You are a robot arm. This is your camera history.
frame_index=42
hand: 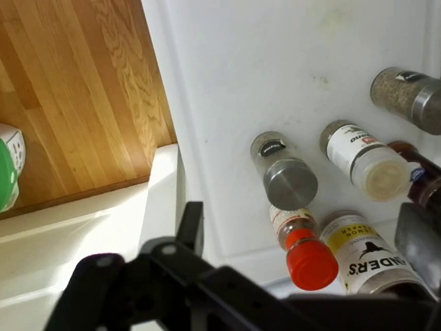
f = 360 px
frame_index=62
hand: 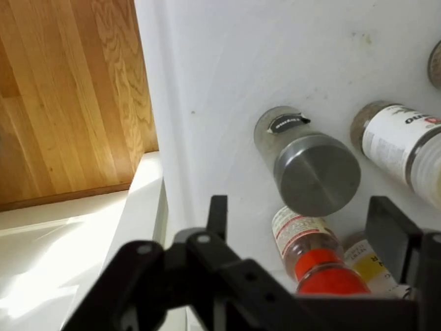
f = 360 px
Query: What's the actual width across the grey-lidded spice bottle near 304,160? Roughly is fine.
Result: Close to 40mm.
